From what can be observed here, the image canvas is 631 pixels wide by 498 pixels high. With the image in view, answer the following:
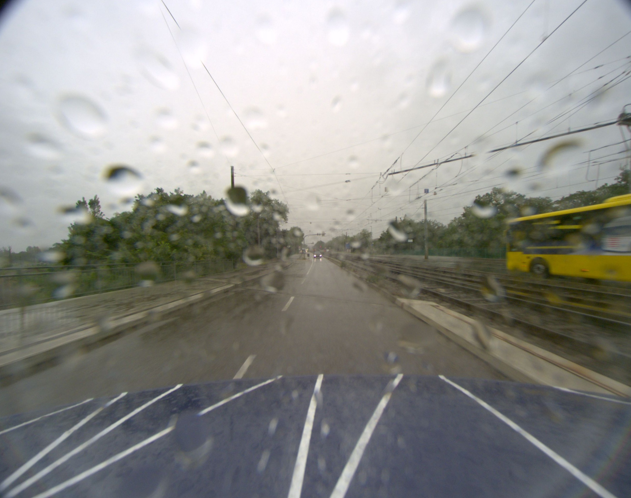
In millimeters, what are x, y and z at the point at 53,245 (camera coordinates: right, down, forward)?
(-22649, -240, 20928)

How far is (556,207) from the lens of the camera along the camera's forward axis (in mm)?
46682

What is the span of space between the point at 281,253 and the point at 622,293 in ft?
211

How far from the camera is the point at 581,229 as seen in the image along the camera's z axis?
8.82 meters

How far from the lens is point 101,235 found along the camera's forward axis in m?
19.9

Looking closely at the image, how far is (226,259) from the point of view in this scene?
23.5 meters

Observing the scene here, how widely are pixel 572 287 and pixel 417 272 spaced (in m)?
8.26

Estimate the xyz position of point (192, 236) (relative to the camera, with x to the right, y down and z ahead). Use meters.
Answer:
(-10.90, -1.05, 21.23)

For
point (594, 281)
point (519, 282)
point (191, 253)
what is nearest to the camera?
point (594, 281)

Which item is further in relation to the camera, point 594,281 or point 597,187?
point 597,187

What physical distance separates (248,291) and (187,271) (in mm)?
10495

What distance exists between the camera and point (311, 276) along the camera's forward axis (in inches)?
697

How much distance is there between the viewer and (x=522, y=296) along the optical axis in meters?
7.53

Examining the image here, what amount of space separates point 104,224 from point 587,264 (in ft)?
102

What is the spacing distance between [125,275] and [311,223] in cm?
4237

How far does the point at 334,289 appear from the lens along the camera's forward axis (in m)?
10.6

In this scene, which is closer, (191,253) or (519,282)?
(519,282)

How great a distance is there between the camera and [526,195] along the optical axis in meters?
47.4

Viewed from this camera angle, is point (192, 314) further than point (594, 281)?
No

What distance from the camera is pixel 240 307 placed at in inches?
309

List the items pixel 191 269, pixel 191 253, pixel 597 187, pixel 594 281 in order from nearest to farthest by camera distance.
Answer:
pixel 594 281, pixel 191 269, pixel 191 253, pixel 597 187

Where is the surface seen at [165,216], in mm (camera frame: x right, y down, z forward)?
(-13927, -2984, 22280)

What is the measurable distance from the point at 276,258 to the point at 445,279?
51600 millimetres
